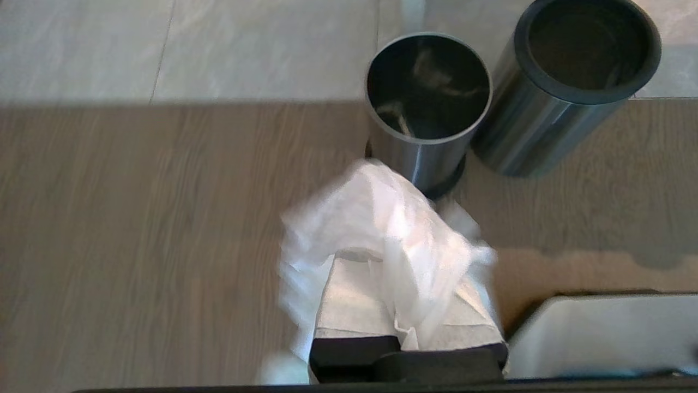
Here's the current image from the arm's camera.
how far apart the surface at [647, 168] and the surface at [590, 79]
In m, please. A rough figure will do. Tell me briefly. Around 0.34 metres, point to point.
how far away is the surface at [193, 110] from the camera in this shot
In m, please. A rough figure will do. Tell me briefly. It's about 0.95 metres away.
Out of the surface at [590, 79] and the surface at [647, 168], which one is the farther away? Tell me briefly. The surface at [647, 168] is farther.
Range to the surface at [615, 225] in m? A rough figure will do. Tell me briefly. I'd say 0.76 metres.
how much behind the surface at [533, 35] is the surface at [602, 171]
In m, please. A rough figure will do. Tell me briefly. I'd say 0.18 metres.
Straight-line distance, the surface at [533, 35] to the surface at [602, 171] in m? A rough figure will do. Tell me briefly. It's about 0.38 metres.
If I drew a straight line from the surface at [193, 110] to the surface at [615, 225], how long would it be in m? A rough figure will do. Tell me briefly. That's roughly 1.06 metres.
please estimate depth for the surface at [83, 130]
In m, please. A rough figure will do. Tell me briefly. 0.98 metres.
